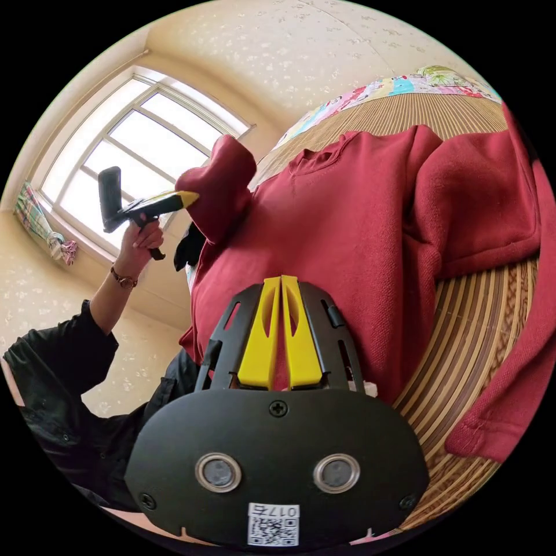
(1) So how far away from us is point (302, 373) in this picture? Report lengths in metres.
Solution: 0.061 metres.
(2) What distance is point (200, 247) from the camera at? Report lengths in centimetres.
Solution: 66.7 centimetres.
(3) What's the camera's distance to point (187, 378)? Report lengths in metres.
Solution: 0.374 metres.
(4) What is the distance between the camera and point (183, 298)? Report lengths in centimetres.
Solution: 157.7 centimetres.
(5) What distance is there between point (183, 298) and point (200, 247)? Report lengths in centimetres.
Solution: 118.5 centimetres.
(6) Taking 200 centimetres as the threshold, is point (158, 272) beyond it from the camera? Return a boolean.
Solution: False
